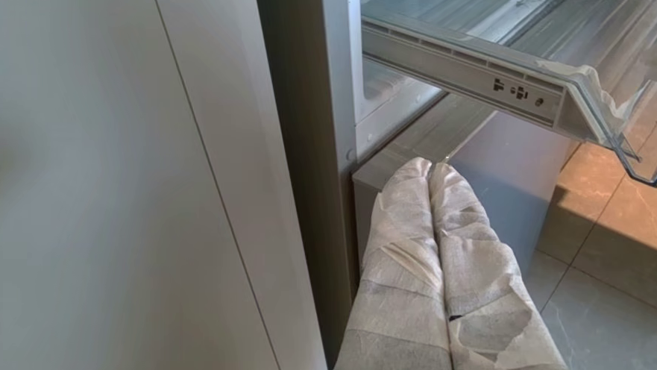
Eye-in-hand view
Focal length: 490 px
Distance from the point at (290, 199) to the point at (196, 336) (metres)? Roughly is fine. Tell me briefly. Straight line: 0.13 metres.
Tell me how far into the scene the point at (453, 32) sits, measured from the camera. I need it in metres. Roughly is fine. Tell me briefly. About 0.38 metres.
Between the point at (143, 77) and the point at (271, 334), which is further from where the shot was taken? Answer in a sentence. The point at (271, 334) is the more distant one.
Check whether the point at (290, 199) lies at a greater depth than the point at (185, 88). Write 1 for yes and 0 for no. 1
